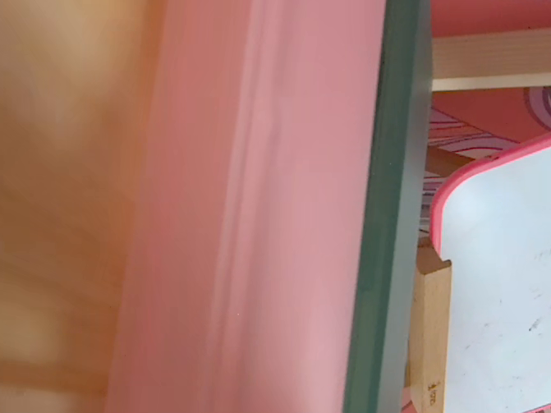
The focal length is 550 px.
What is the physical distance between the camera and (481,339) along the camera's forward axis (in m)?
0.459

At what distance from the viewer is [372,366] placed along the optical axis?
0.150m

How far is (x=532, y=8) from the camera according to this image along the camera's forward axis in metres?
0.413

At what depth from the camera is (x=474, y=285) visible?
0.406m

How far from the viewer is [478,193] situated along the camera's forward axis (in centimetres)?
34.8

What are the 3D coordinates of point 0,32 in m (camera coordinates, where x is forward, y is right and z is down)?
(0.056, -0.028, -0.016)

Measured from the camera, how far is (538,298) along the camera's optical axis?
441 mm

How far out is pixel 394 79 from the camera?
0.170 metres

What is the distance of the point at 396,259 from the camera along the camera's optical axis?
163mm

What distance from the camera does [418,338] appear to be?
40.4cm
